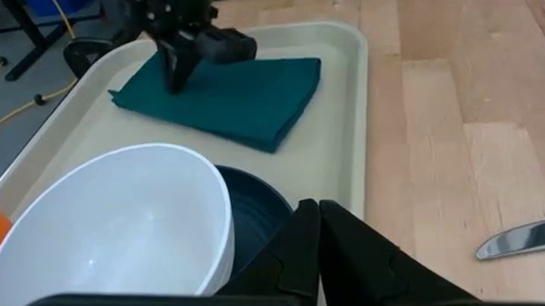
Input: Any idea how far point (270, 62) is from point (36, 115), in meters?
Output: 2.279 meters
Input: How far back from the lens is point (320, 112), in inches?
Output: 14.9 inches
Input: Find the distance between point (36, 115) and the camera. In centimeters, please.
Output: 223.9 centimeters
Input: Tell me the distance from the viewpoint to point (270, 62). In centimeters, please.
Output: 44.4 centimeters
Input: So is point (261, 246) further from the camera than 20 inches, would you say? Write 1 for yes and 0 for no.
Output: 0
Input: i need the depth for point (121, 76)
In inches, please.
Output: 19.7 inches
